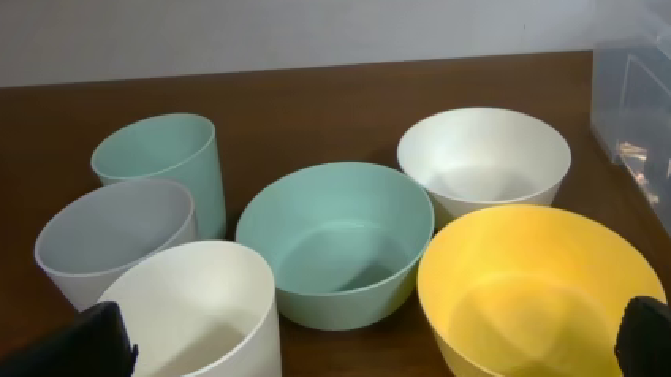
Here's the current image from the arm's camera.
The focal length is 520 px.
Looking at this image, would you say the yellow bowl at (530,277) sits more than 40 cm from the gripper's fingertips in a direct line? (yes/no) no
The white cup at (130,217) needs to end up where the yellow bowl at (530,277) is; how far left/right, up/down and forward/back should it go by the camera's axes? 23.8 cm right, 3.9 cm down, 1.6 cm forward
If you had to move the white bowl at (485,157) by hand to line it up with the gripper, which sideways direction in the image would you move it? left
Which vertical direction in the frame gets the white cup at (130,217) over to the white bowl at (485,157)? up
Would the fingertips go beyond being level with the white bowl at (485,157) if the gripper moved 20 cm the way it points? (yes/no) no
